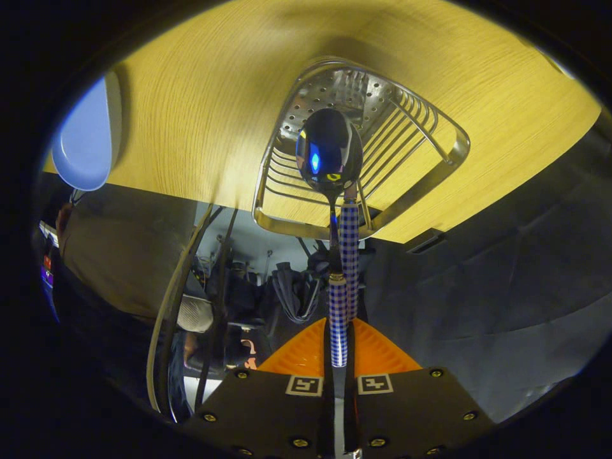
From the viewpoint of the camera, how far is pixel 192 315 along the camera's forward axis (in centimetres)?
56.9

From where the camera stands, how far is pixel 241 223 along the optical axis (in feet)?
4.447

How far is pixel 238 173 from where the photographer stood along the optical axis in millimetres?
223

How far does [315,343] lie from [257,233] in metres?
1.430

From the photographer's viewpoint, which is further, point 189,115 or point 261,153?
point 261,153

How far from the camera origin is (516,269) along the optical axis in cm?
37.7

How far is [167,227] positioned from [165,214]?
0.031 metres

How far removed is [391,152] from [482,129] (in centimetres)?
11.4

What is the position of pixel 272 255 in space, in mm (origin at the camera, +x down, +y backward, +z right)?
(253, -1791, -295)

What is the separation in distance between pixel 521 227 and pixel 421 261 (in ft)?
1.399

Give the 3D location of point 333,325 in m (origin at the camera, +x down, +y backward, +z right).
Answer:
(0.067, -0.114, 0.015)

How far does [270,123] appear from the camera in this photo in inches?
6.46

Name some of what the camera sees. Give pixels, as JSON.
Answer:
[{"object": "spoon", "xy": [329, 153]}, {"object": "pale blue plate", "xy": [84, 143]}, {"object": "wire cutlery holder", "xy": [374, 185]}, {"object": "drab fabric", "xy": [119, 255]}, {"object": "light wooden table", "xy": [202, 102]}]

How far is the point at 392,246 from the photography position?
88.2 cm

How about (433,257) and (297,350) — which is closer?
(297,350)

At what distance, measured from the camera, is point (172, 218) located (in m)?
0.384

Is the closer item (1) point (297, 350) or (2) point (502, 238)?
(1) point (297, 350)

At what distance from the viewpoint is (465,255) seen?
0.556m
